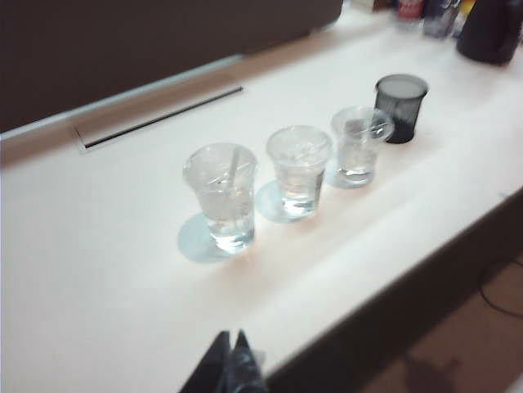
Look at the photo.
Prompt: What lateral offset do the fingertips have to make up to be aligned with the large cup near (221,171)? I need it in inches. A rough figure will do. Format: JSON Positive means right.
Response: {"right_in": -2}

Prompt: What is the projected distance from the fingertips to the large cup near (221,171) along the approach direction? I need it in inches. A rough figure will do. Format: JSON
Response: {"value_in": 14}

